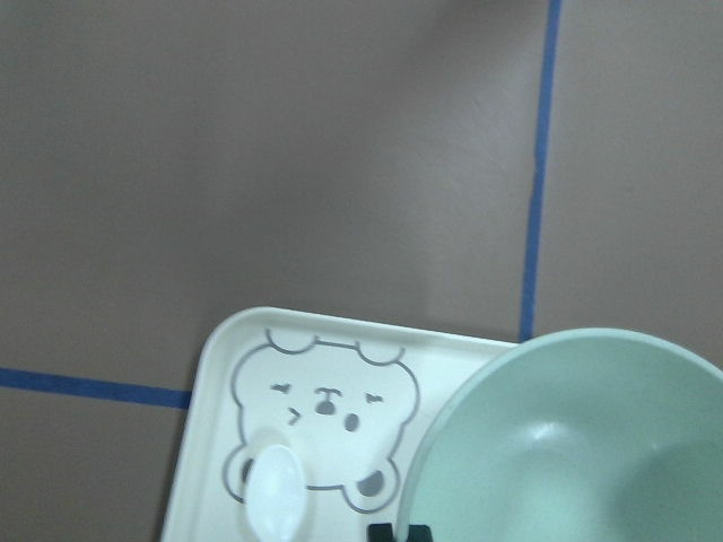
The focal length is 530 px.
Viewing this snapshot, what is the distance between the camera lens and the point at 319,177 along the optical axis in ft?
1.10

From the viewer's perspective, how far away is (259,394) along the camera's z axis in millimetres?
304

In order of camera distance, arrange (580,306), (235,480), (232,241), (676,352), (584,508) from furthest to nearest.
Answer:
(580,306) > (232,241) > (235,480) > (584,508) > (676,352)

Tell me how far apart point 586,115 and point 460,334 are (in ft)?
0.63

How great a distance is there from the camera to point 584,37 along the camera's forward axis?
1.302 feet

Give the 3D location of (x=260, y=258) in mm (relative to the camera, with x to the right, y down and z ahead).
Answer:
(-62, -10, 318)

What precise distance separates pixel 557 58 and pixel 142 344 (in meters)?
0.35

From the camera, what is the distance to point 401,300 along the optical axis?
33.4 centimetres

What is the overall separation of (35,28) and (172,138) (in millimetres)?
102

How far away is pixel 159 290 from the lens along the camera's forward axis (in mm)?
303

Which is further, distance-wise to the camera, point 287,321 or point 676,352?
point 287,321

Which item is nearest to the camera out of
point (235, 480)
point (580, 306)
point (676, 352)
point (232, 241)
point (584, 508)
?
point (676, 352)

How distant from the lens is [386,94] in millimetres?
354

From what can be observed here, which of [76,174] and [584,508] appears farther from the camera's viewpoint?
[76,174]

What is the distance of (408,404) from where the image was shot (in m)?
0.32

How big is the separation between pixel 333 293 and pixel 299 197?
0.06 meters

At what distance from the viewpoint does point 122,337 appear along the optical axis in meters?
0.29

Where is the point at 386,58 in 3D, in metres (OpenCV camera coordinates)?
(0.017, -0.147, 0.358)

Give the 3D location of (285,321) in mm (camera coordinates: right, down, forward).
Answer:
(-46, 28, 312)

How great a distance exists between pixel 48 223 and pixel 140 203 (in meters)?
0.05

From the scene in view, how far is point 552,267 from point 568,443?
17.2 cm

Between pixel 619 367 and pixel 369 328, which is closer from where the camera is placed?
pixel 619 367

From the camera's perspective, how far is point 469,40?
1.227 feet
